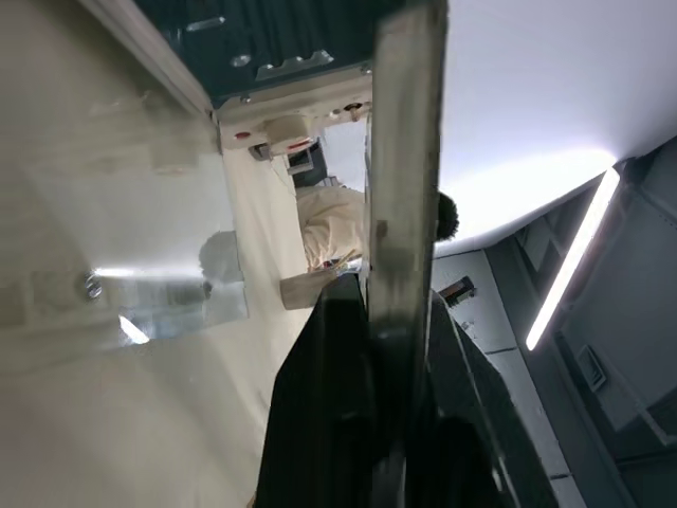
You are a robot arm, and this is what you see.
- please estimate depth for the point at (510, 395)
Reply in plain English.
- The camera is separated from the point at (510, 395) by 6.4 cm.
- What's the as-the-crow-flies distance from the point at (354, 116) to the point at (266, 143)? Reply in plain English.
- A straight line from the point at (354, 116) to the point at (266, 143) would be 9.5 cm long.
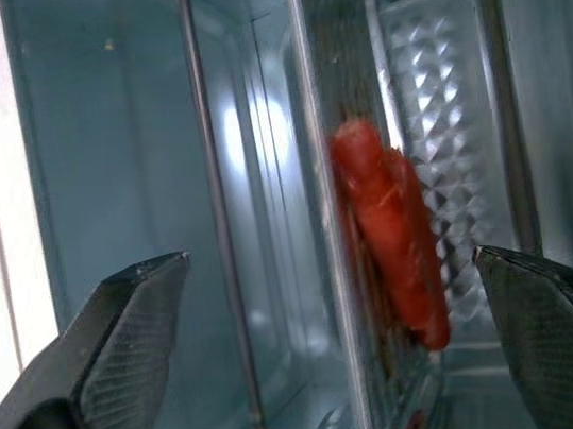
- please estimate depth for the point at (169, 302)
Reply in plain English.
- The camera is separated from the point at (169, 302) by 8.7 cm.
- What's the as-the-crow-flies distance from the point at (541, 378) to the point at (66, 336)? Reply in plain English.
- A straight line from the point at (541, 378) to the point at (66, 336) would be 8.1 cm long.
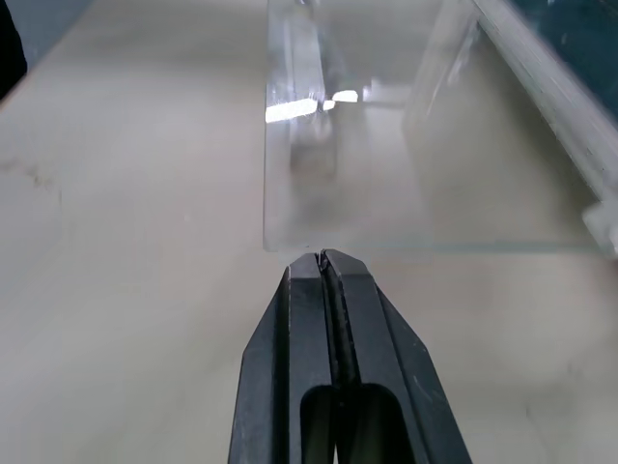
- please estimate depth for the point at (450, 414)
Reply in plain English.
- The camera is separated from the point at (450, 414) by 5.8 cm.
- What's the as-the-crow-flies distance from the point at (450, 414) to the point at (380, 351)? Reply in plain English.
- A straight line from the point at (450, 414) to the point at (380, 351) would be 1.4 cm long.
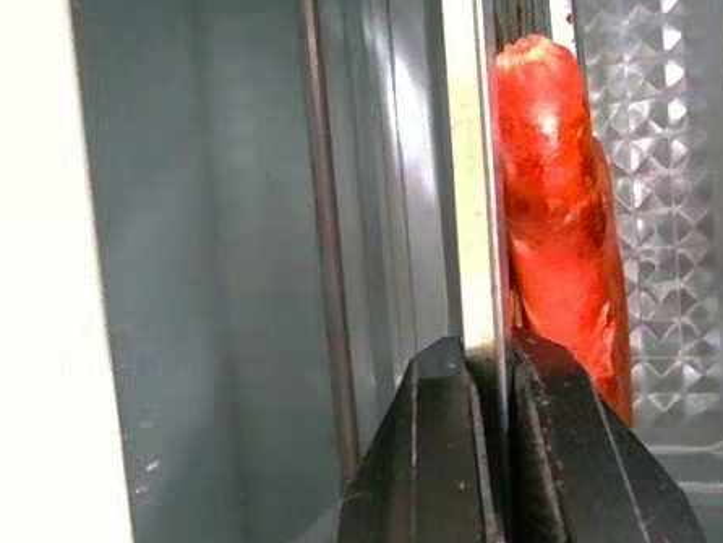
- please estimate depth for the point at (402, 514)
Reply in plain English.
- The camera is separated from the point at (402, 514) by 6.1 cm.
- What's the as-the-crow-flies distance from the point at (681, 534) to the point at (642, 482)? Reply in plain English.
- A straight line from the point at (681, 534) to the point at (642, 482) would be 0.6 cm long.
